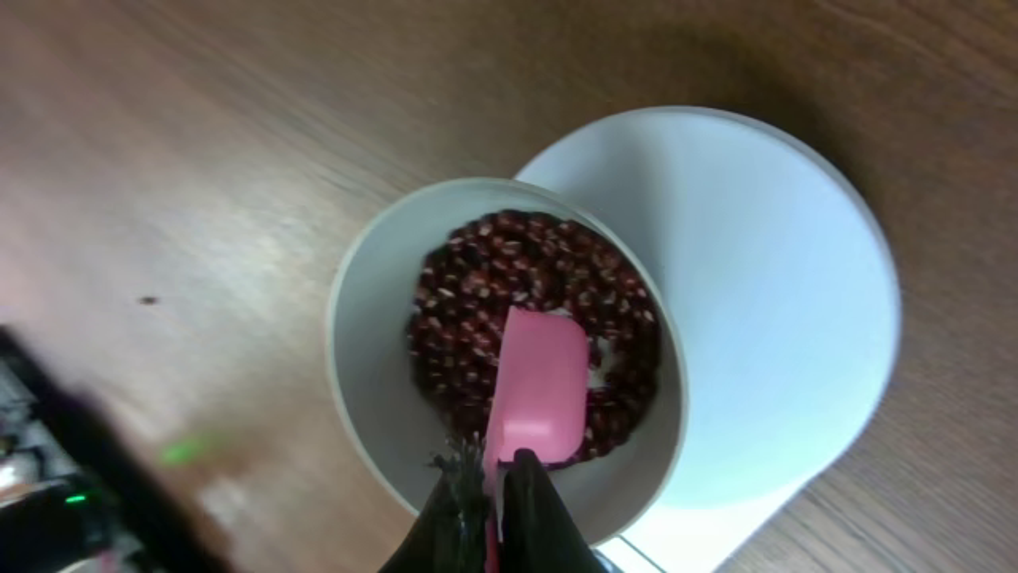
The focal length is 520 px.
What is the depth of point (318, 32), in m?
0.263
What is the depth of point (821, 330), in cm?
15.6
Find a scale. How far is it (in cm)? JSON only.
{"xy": [743, 222], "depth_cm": 15.9}
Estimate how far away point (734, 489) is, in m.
0.178
